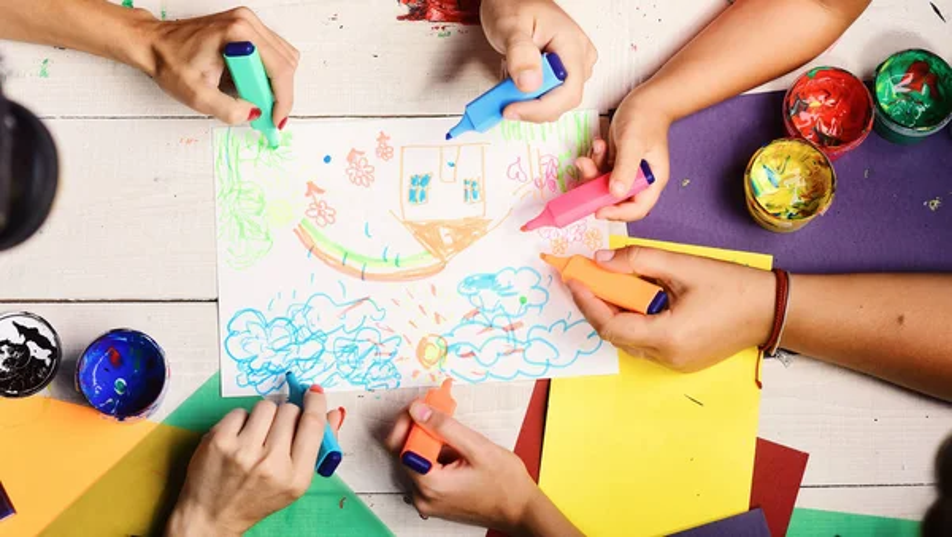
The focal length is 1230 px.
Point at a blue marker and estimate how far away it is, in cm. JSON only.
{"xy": [505, 97], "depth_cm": 87.9}
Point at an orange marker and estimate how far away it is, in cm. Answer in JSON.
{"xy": [611, 285], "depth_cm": 90.9}
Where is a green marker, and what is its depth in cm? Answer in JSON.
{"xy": [253, 86], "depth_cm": 88.5}
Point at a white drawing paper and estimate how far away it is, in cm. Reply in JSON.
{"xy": [399, 254], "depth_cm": 94.2}
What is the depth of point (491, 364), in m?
0.942
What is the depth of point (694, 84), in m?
0.939
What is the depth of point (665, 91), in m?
0.938
